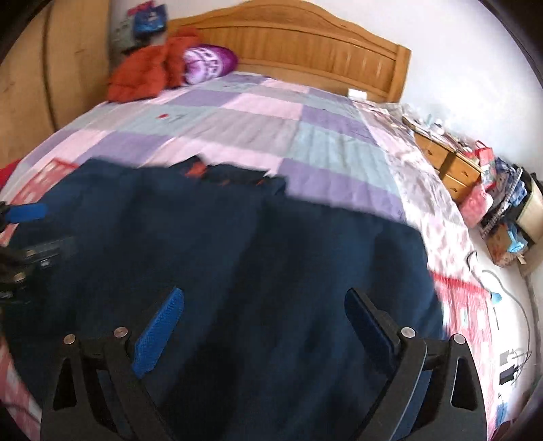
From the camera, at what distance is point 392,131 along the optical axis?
0.90 metres

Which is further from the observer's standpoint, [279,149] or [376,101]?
[376,101]

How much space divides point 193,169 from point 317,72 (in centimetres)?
148.6

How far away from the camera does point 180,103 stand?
0.77 meters

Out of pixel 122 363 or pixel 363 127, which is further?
pixel 363 127

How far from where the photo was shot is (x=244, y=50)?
1213 millimetres

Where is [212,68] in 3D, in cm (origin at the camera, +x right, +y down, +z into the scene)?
(-35.8, -107.3, 106.0)

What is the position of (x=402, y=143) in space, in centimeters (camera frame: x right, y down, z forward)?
(67.4, -41.7, 80.5)

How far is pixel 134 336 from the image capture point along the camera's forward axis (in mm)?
60

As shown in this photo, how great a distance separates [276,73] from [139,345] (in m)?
1.78

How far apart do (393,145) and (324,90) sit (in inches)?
35.34

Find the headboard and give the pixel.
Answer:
[305, 44]

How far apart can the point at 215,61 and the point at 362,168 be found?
126.4cm

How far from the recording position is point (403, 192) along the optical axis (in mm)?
485

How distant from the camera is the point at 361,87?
1.20 m

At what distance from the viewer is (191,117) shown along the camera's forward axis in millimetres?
648

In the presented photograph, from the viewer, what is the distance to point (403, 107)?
120.5cm

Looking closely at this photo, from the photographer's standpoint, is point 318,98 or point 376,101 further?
point 376,101
